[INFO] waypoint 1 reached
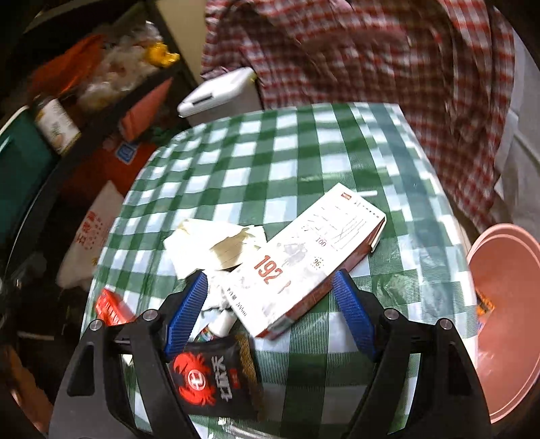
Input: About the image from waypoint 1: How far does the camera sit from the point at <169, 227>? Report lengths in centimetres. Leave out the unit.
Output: 24
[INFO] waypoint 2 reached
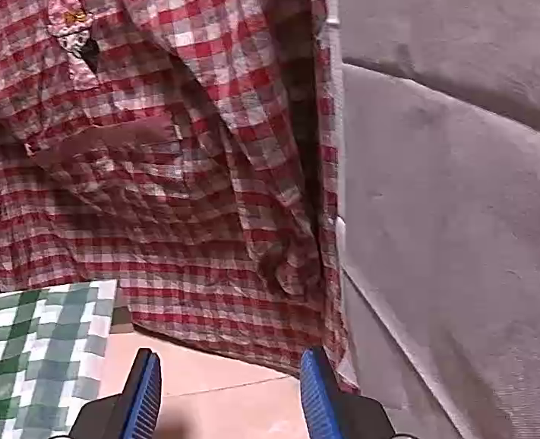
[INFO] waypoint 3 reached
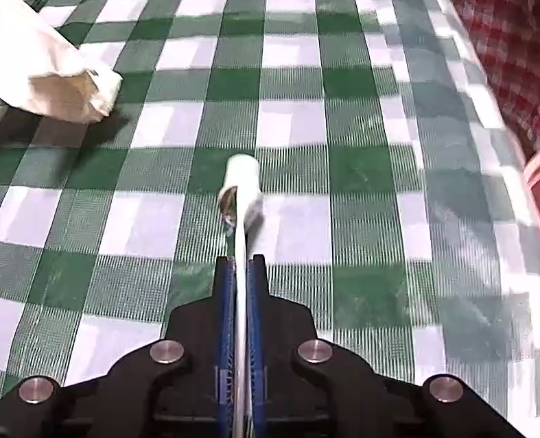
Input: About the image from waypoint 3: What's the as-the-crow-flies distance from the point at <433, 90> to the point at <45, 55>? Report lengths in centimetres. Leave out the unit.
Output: 19
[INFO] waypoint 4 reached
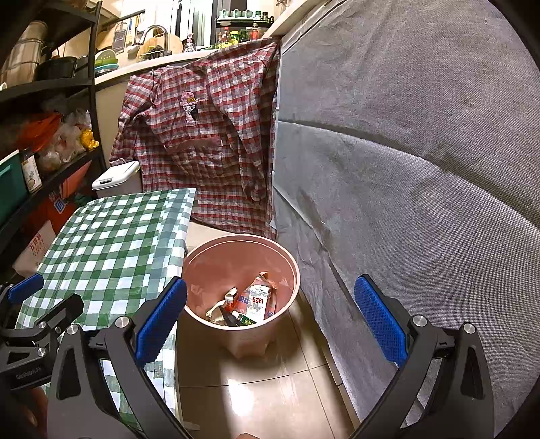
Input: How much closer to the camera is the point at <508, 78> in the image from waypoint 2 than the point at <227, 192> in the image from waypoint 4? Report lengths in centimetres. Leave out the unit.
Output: 71
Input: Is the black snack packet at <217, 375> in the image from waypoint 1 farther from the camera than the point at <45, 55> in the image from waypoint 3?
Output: No
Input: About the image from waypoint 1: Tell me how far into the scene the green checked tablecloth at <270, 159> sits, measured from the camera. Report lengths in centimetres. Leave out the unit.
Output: 25
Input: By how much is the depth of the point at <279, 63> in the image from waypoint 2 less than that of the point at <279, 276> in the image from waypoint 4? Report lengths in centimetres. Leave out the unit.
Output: 7
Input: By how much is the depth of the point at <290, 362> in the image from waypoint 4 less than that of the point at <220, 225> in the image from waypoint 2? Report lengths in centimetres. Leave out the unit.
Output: 20
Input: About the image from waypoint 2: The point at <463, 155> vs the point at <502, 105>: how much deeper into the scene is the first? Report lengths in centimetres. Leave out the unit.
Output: 4
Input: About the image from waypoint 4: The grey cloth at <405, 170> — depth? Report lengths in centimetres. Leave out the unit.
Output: 15
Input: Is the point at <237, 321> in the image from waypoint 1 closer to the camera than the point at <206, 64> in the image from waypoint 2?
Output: Yes
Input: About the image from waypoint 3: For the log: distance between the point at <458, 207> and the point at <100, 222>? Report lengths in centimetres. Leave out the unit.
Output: 15
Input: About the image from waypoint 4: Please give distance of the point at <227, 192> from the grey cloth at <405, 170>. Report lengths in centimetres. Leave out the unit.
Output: 79
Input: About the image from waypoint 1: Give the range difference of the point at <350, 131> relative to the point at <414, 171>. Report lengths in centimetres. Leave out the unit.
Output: 6
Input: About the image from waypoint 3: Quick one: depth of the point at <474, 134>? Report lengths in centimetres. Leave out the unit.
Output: 19
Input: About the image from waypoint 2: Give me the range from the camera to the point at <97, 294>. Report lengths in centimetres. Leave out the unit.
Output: 49
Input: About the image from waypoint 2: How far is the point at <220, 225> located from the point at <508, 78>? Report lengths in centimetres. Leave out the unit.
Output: 55
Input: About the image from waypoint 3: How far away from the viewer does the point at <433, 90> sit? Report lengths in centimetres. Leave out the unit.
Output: 20
